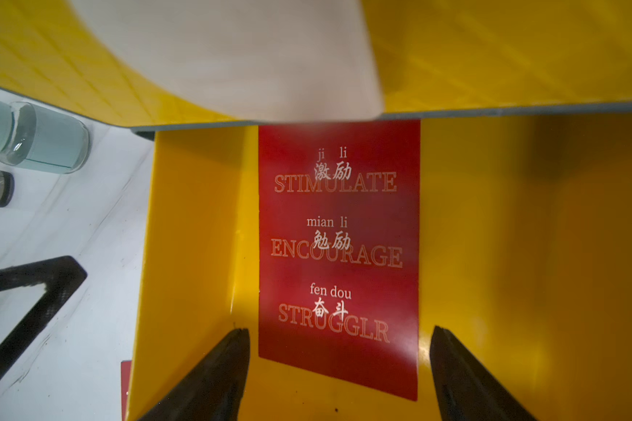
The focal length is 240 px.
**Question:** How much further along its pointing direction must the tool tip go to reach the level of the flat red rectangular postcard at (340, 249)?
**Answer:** approx. 0.051 m

